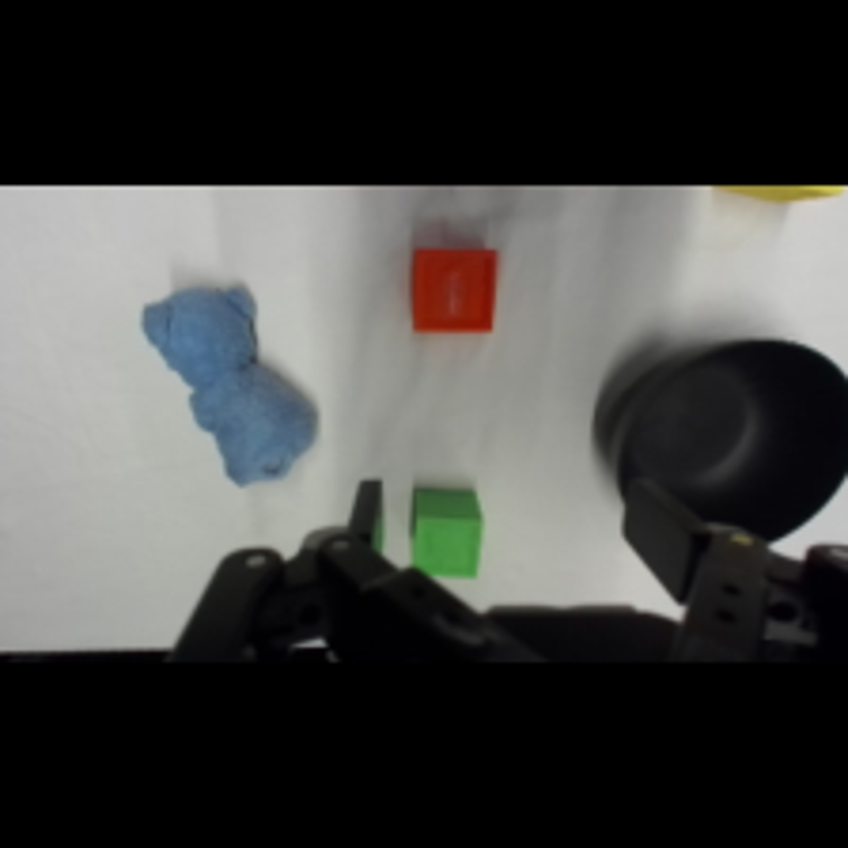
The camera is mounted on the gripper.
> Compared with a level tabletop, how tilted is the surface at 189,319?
37 deg
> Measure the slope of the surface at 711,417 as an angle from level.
1 deg
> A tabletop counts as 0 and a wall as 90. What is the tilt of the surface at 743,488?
50 deg
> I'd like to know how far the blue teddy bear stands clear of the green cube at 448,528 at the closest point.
10 cm
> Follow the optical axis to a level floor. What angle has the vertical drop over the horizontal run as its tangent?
71 deg
